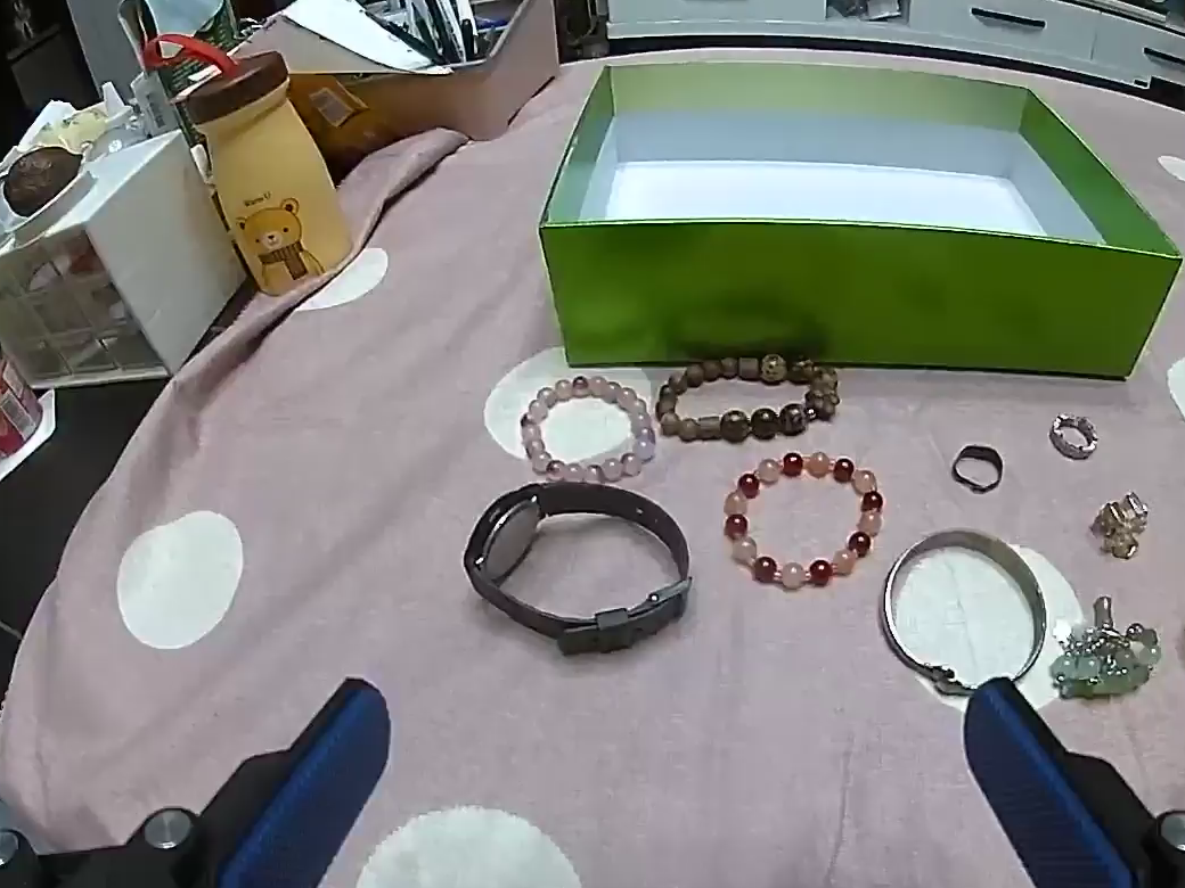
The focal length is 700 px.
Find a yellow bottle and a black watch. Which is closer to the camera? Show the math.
Yellow bottle: at (277, 195), depth ≈ 32.7 cm
Black watch: at (505, 528), depth ≈ 22.6 cm
Compare the depths: 22.6 < 32.7
Closer to the camera: black watch
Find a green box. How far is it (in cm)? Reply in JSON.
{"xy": [676, 262], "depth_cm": 26.2}
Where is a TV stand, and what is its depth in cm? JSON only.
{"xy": [967, 5], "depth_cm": 149.7}
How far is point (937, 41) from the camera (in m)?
1.605
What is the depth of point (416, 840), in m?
0.184
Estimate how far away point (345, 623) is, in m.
0.232
